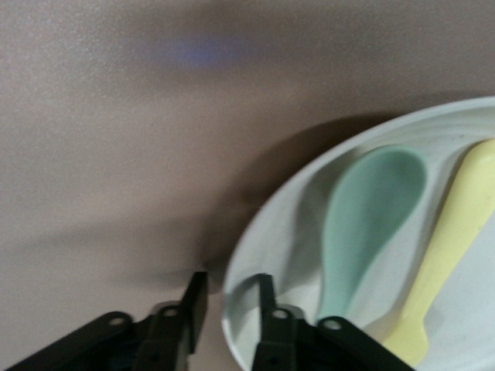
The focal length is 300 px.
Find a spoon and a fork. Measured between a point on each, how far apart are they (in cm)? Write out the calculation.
Spoon: pixel (364, 224), depth ~ 13.8 cm
Fork: pixel (448, 255), depth ~ 14.9 cm
Gap across the image ~ 5.0 cm
Depth gap = 14.9 - 13.8 = 1.1 cm
Total distance = sqrt(gap across the image**2 + depth gap**2) = sqrt(5.0**2 + 1.1**2) = 5.1 cm
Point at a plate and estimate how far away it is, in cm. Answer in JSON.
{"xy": [286, 255], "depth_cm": 14.5}
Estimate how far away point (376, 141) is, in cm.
12.2
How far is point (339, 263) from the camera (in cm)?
14.5
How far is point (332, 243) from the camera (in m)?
0.14
